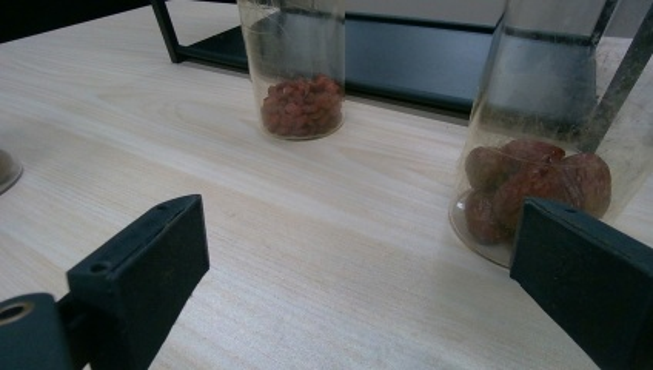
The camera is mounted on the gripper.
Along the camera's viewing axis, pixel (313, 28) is 20 cm out.
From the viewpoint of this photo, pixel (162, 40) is 43 cm away.
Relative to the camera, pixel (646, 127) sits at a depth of 10 cm.
